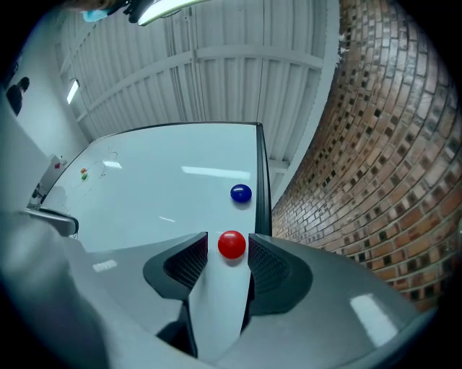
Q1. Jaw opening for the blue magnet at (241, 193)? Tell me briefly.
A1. Close to 3 cm.

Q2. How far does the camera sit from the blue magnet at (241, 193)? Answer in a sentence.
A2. It's 14 cm away.

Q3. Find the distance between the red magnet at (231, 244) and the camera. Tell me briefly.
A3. Close to 10 cm.

